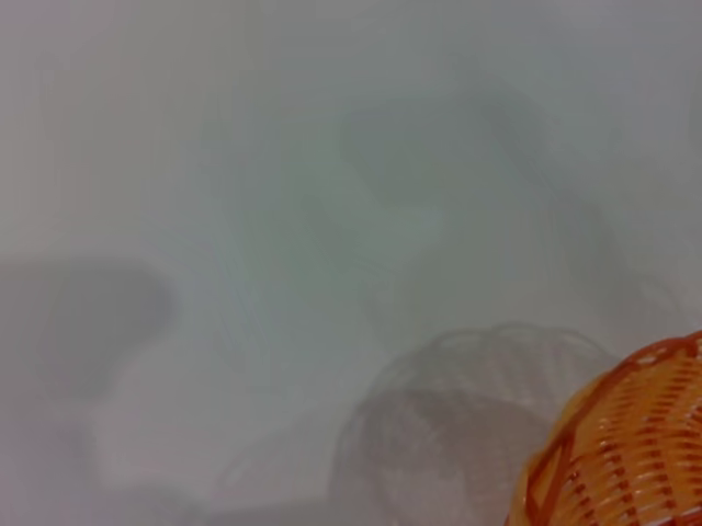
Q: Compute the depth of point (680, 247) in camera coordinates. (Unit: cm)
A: 35.8
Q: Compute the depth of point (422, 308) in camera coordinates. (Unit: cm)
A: 28.8
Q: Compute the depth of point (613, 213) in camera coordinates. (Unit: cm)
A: 34.8
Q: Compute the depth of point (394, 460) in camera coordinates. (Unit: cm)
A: 26.2
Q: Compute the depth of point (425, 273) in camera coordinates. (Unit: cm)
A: 29.4
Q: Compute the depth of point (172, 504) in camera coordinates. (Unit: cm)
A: 22.8
